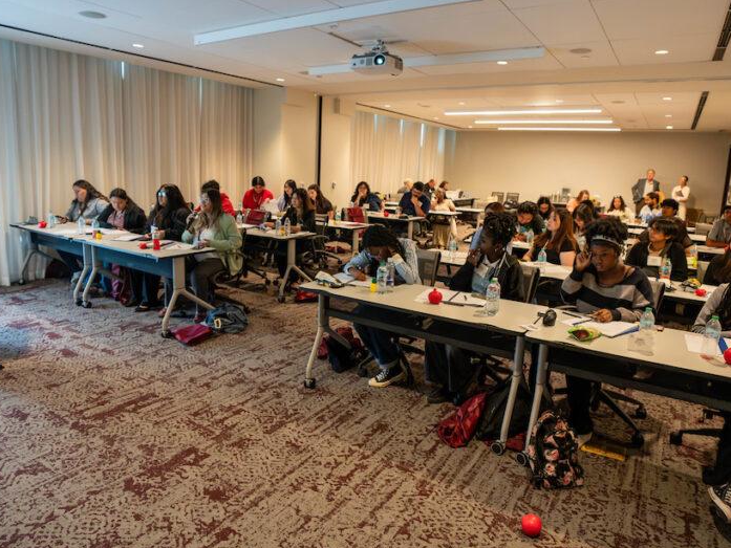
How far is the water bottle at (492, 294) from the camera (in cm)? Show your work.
Edge pixels: (495, 277), (490, 316)
True size ~ 24.5 cm
Apparent size = sqrt((495 - 490)**2 + (316 - 277)**2) = 39 px
Focal length ~ 480 px
Distance from the camera = focal length * true size / apparent size = 480 * 24.5 / 39 = 301.5 cm
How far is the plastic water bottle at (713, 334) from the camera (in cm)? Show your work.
Edge pixels: (708, 318), (717, 354)
True size ~ 20.3 cm
Apparent size = sqrt((717 - 708)**2 + (354 - 318)**2) = 37 px
Distance from the camera = focal length * true size / apparent size = 480 * 20.3 / 37 = 263.4 cm
